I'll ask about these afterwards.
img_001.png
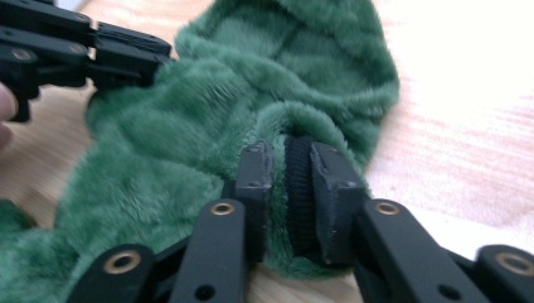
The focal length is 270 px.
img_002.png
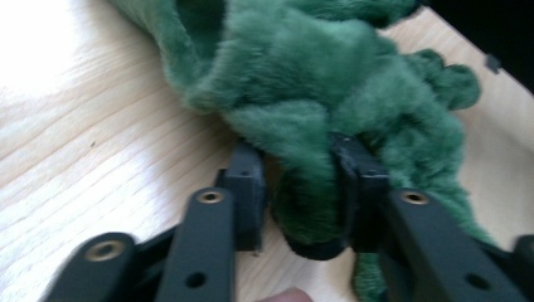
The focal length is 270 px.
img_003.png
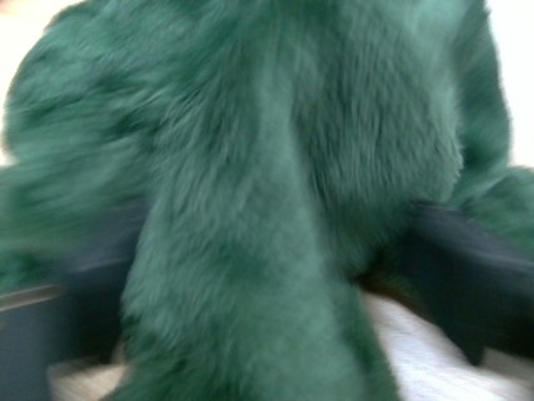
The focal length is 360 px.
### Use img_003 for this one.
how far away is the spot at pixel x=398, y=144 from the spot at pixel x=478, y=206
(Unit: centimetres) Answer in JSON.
{"answer_cm": 6.2}

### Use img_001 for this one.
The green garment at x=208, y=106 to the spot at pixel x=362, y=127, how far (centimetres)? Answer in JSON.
{"answer_cm": 7.1}

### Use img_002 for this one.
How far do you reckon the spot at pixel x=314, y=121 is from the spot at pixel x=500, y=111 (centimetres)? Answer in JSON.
{"answer_cm": 33.5}

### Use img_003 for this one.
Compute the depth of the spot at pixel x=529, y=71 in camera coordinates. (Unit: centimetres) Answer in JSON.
{"answer_cm": 18.0}

